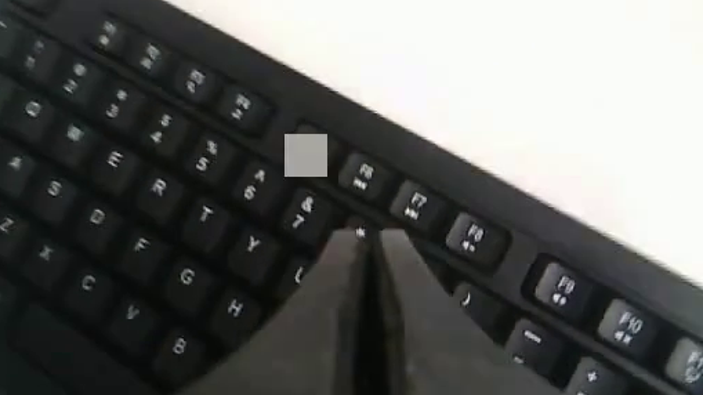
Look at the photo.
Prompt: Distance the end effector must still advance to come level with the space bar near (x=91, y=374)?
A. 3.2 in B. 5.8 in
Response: A

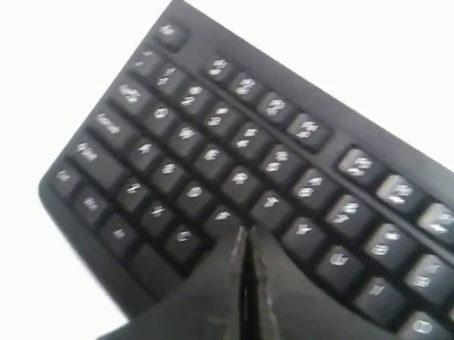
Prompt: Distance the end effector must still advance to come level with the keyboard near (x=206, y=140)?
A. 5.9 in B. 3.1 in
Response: B

